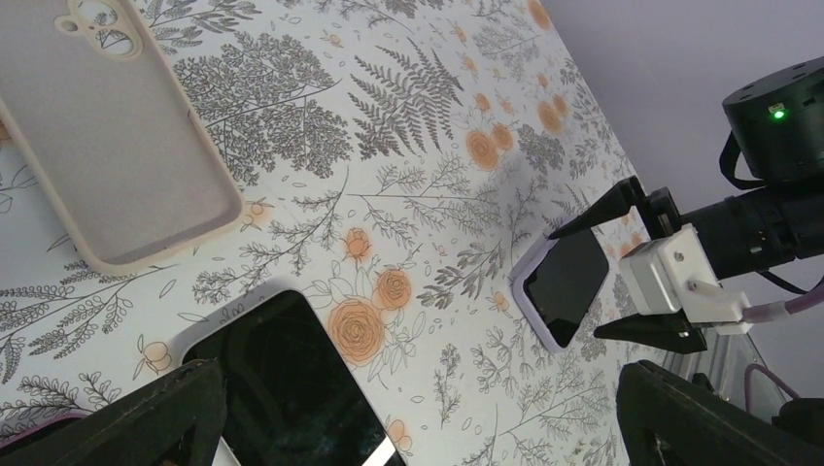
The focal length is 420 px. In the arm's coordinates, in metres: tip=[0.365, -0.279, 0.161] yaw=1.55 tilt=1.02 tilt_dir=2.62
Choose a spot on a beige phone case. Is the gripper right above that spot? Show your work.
Beige phone case: at (110, 136)
Going straight down, the gripper lands at: (241, 400)
Offset right in the picture ≈ -0.082 m
Offset up in the picture ≈ 0.121 m
Picture right, in the arm's axes = (cos(yaw), sin(yaw)) = (cos(1.55), sin(1.55)) = (0.021, 1.000)
Picture up, in the arm's axes = (-sin(yaw), cos(yaw)) = (-1.000, 0.021)
Move = offset right * picture right + offset up * picture up = -0.082 * (0.021, 1.000) + 0.121 * (-1.000, 0.021) = (-0.123, -0.079) m
Goal = tip + move = (0.365, -0.279) + (-0.123, -0.079) = (0.242, -0.358) m
Length of the move = sqrt((-0.123)^2 + (-0.079)^2) = 0.146 m
Lined up (within 0.02 m)? 0.146 >= 0.02, so no
